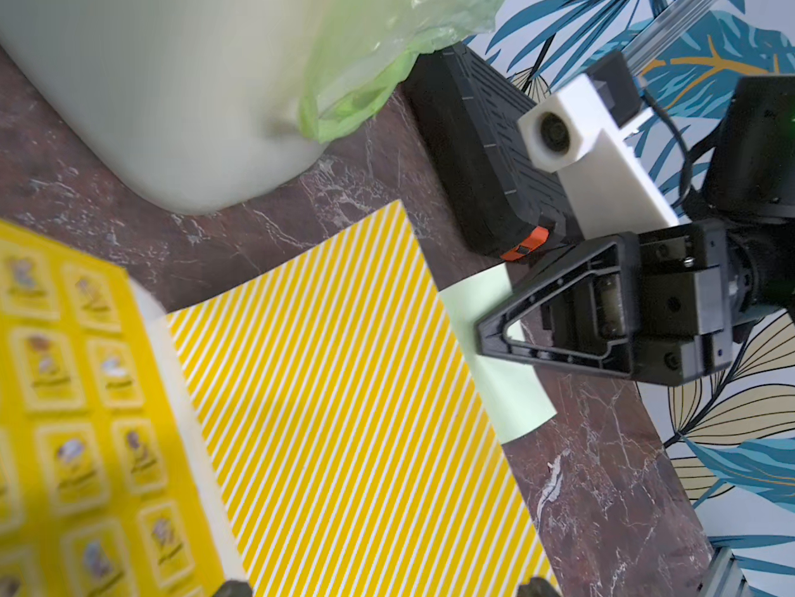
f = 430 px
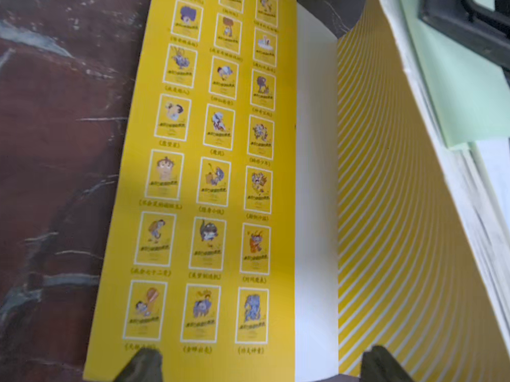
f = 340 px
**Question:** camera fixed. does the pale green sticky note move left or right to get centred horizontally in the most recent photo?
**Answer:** Left.

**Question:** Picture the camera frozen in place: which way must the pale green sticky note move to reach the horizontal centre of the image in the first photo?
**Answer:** Left.

